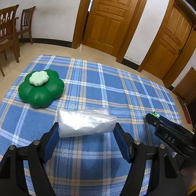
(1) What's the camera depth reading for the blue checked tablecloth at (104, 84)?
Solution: The depth of the blue checked tablecloth at (104, 84) is 232 mm.
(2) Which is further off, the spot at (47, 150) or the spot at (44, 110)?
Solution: Measured from the camera, the farther of the spot at (47, 150) and the spot at (44, 110) is the spot at (44, 110).
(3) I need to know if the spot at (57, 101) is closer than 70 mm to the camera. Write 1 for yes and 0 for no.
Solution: 0
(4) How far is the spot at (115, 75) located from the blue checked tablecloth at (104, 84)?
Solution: In the real scene, the spot at (115, 75) and the blue checked tablecloth at (104, 84) are separated by 67 mm, point to point.
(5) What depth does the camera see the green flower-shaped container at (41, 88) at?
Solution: The green flower-shaped container at (41, 88) sits 139 mm from the camera.
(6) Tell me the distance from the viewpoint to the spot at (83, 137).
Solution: The camera sees the spot at (83, 137) at a depth of 138 mm.
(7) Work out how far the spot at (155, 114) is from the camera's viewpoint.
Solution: The estimated depth of the spot at (155, 114) from the camera is 194 mm.
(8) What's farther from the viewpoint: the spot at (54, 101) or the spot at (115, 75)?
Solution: For the spot at (54, 101) versus the spot at (115, 75), the deeper object is the spot at (115, 75).
